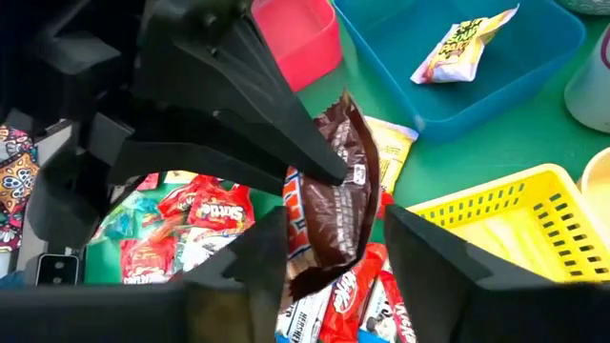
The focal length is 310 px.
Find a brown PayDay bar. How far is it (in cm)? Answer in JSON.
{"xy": [331, 210], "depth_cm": 10.4}
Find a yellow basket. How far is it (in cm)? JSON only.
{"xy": [521, 215], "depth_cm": 24.5}
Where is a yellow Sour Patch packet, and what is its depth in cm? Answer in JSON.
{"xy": [450, 65], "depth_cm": 27.1}
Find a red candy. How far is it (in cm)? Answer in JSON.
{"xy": [353, 285], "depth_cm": 26.1}
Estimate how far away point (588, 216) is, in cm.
18.7
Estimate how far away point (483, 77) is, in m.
0.290
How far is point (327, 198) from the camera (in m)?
0.107
